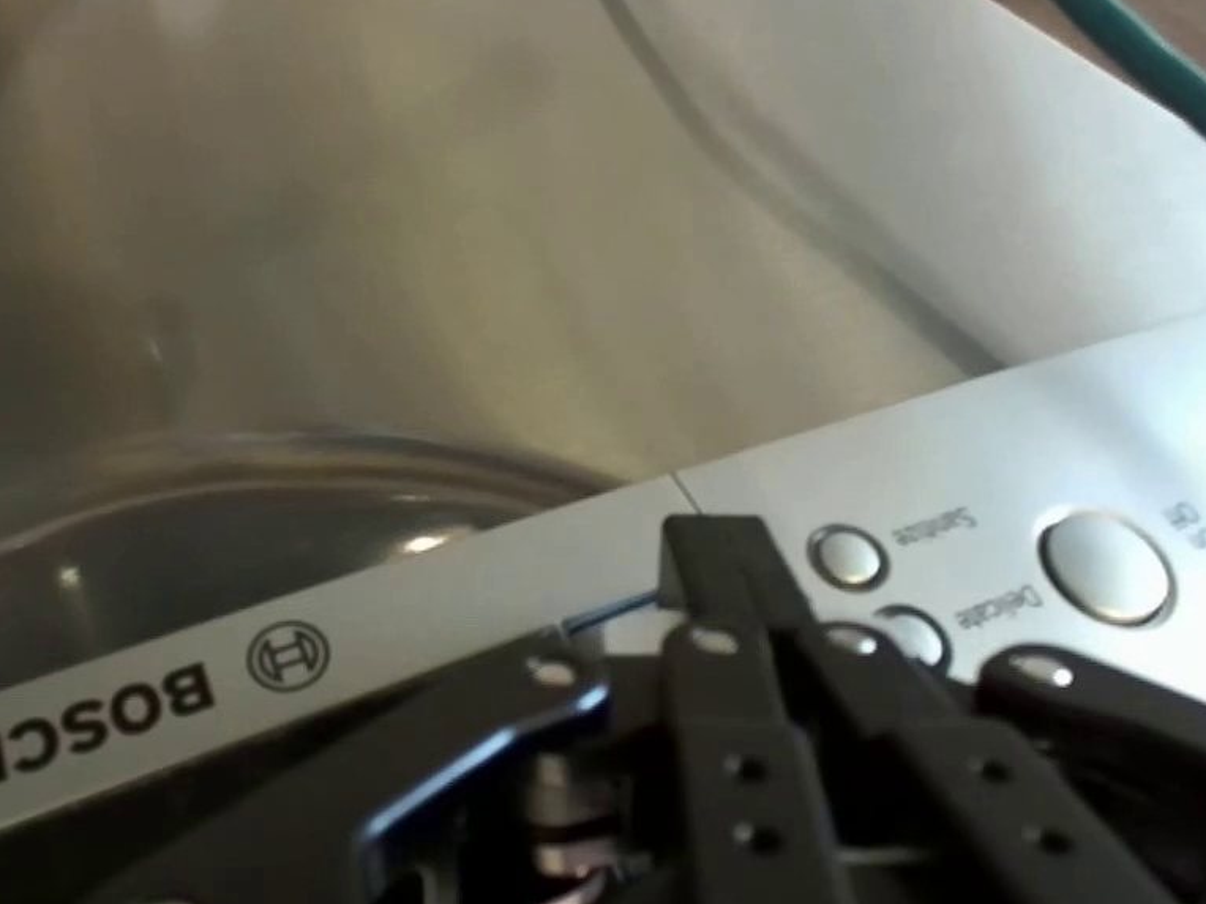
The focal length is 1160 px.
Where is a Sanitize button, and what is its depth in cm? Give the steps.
Pixel: (848, 559)
Opposite edges: (813, 535), (881, 580)
Size in the image = √((881 − 813)² + (580 − 535)²) = 82 px
Actual size ≈ 1.2 cm
Depth = focal length × actual size ÷ size in the image = 1160 × 1.2 ÷ 82 = 17.0 cm
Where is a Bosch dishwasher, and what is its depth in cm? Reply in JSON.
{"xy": [461, 223], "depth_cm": 26.3}
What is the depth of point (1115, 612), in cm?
18.2
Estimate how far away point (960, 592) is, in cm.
18.1
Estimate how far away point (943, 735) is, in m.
0.102
